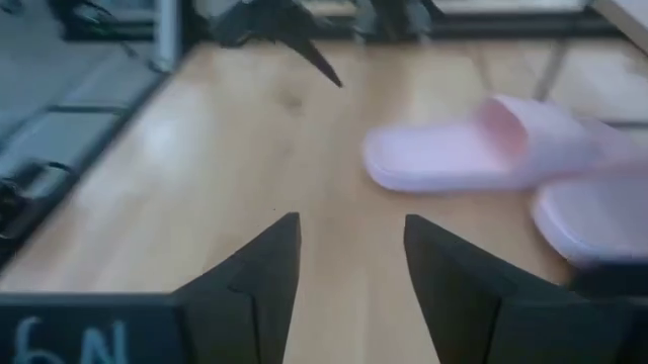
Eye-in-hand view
* **depth of the pink slide at (520,143):** 30.5 cm
* **the pink slide at (520,143) long side:** 28.7 cm
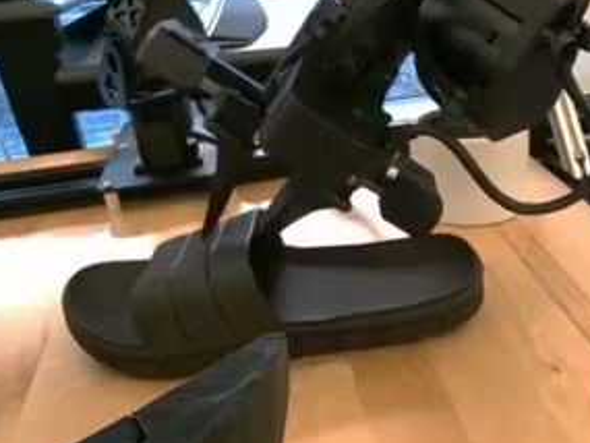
* **depth of the strap at (203,309):** 37.6 cm
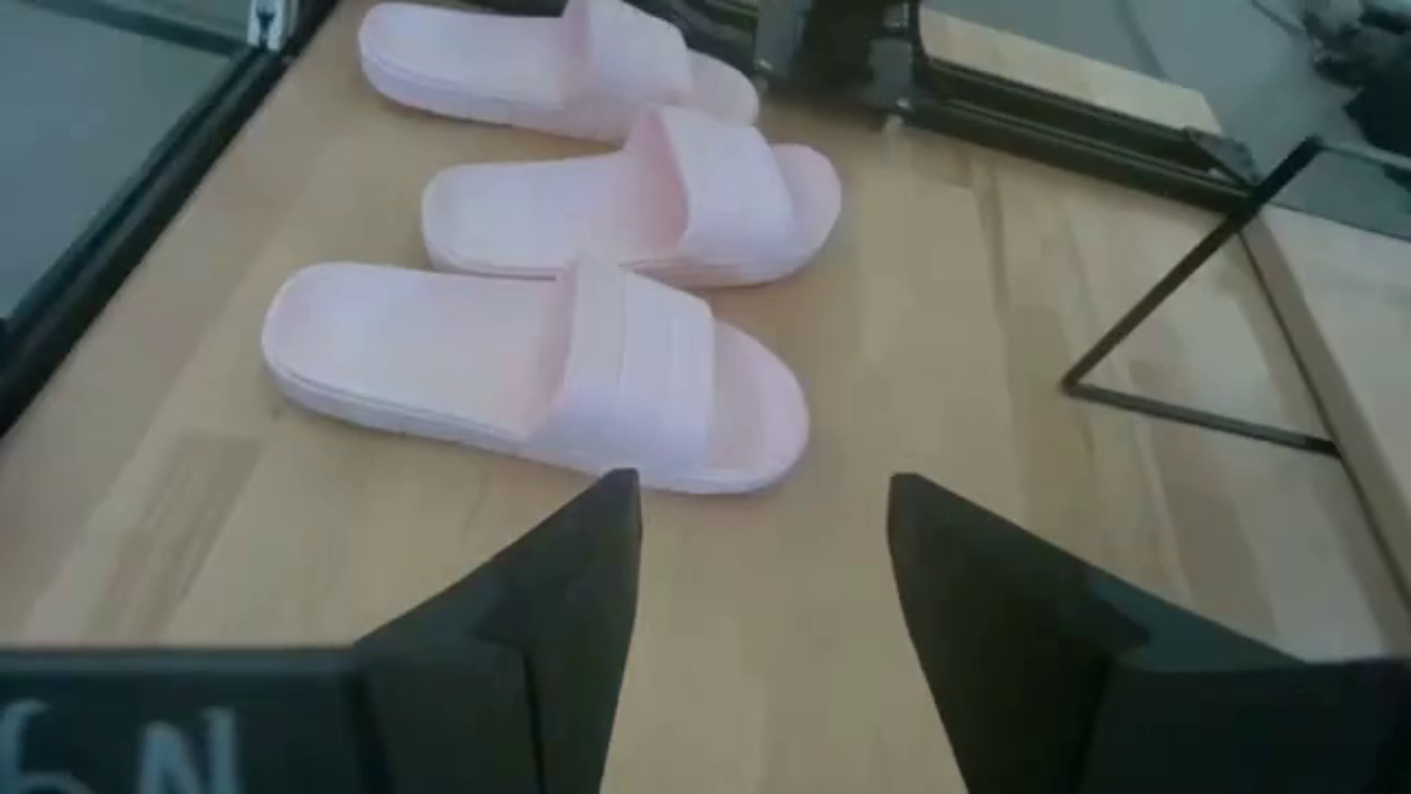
* **depth of the pink slide at (580,373):** 30.0 cm
